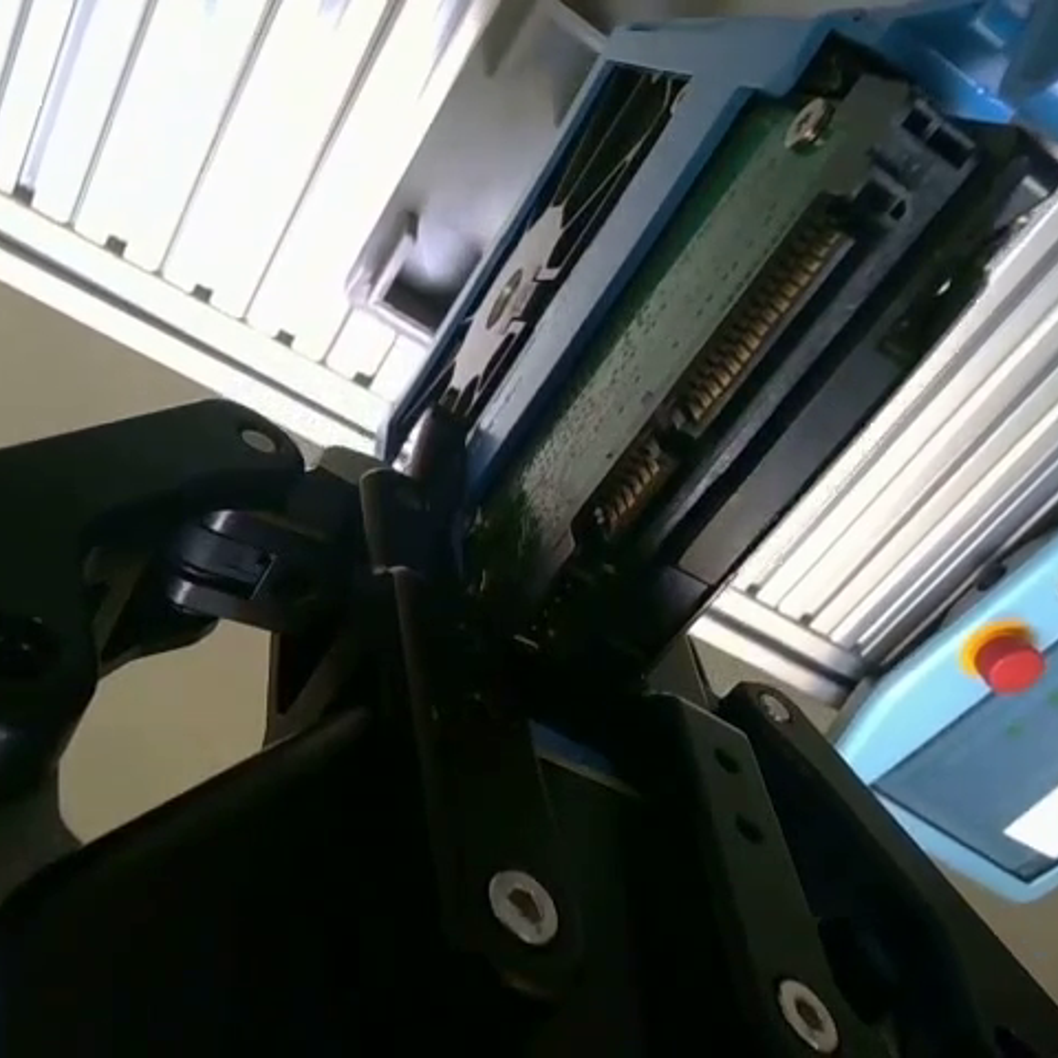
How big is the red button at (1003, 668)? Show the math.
Physical span ≈ 2.9 cm
Opposite edges: (985, 682), (1033, 646)
Apparent span = √((1033 - 985)² + (682 - 646)²) = 60 px
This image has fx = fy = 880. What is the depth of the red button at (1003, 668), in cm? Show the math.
Distance from the camera = focal length · physical span / apparent span = 880 · 2.9 / 60 = 42.5 cm
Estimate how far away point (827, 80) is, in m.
0.095
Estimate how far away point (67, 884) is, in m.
0.059
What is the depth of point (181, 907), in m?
0.062
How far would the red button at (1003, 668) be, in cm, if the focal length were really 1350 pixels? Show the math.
Distance from the camera = focal length · physical span / apparent span = 1350 · 2.9 / 60 = 65.2 cm
